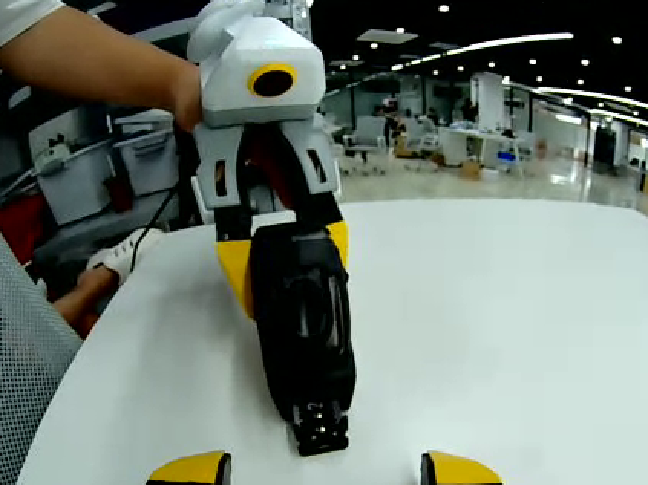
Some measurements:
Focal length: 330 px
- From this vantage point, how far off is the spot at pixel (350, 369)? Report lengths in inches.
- 5.8 in
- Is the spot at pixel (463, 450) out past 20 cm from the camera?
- no
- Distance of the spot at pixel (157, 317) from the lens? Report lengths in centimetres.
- 26.2 cm
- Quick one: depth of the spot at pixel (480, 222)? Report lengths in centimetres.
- 44.3 cm
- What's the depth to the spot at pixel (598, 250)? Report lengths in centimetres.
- 34.4 cm
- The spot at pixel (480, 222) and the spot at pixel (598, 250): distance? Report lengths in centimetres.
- 19.1 cm
